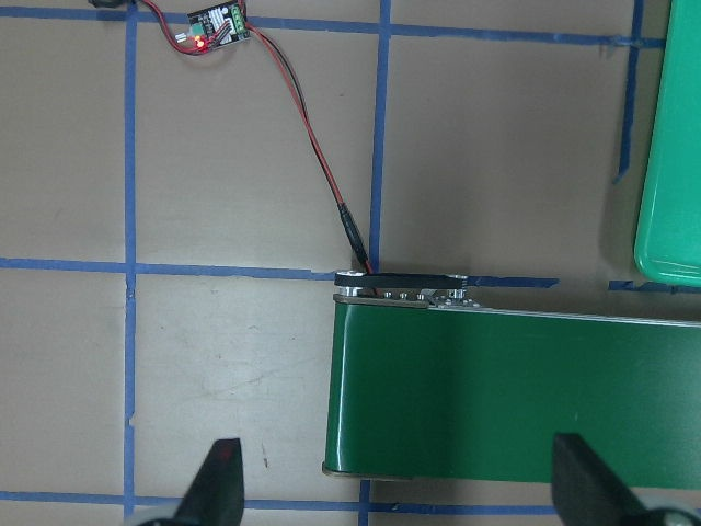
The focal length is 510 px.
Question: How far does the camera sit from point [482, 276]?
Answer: About 50.7 centimetres from the camera.

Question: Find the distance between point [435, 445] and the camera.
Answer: About 44.4 centimetres from the camera.

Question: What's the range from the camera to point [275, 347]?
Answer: About 50.8 centimetres from the camera.

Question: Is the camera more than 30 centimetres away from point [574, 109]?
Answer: yep

